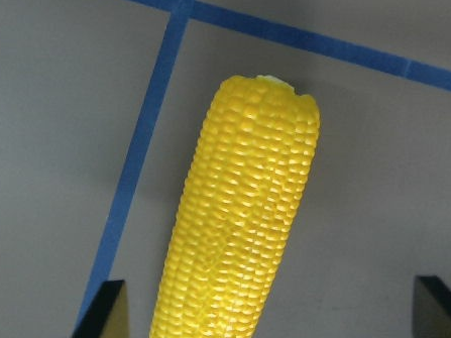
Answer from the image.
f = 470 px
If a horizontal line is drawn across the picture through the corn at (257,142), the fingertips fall below it.
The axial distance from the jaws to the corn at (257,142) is 35 millimetres.
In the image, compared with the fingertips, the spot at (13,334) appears lower.
